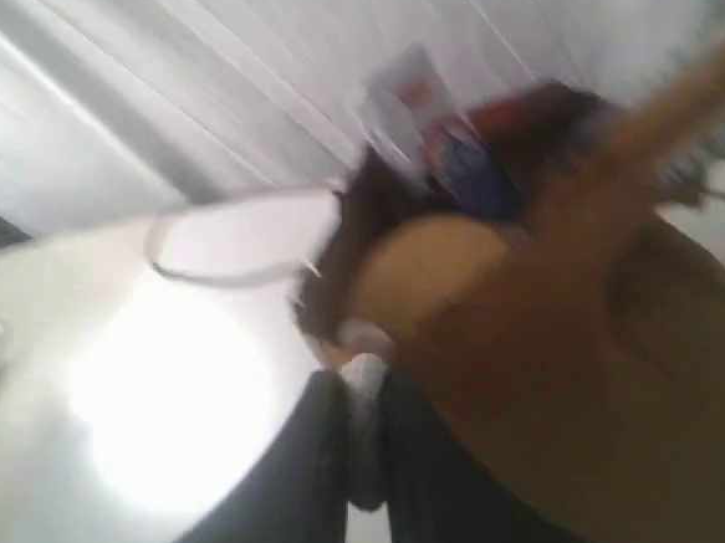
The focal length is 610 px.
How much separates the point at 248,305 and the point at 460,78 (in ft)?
1.278

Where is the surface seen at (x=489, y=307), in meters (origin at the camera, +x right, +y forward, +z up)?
(0.046, 0.221, -0.013)

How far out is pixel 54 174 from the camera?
1.569 m

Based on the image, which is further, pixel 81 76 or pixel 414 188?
pixel 81 76

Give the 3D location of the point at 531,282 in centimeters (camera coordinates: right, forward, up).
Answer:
(6.3, 22.7, -0.5)

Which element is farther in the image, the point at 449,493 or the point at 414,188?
the point at 414,188

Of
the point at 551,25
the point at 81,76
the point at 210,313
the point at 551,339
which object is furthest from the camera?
the point at 81,76

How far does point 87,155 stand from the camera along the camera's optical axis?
4.500 feet

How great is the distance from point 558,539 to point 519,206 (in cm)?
29.3

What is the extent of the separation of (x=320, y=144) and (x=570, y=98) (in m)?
0.644

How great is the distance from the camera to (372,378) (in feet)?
0.367

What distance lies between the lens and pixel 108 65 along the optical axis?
39.14 inches

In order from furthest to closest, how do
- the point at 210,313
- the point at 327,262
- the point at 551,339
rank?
the point at 210,313
the point at 327,262
the point at 551,339

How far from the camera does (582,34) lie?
2.002 feet

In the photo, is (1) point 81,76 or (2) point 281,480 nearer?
(2) point 281,480

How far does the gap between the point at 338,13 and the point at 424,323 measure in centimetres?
58.0

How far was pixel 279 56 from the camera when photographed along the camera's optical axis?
81.2cm

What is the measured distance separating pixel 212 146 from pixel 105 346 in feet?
1.312

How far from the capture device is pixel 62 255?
1595 mm

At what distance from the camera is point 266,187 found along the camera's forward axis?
1183mm

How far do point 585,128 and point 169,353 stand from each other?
2.309 feet

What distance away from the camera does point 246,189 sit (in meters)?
1.229

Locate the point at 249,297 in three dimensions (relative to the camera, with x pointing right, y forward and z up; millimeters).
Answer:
(-148, 815, -37)
